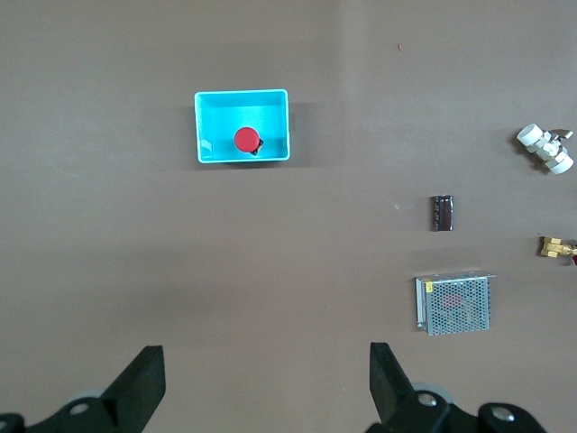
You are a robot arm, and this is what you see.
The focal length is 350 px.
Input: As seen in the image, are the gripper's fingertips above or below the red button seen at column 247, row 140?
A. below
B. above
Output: A
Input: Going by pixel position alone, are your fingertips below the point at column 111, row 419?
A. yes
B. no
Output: B
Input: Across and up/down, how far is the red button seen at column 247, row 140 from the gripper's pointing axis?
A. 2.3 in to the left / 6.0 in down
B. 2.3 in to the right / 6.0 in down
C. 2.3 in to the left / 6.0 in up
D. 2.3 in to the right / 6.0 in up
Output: C
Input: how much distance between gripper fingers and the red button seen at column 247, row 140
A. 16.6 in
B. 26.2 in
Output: A
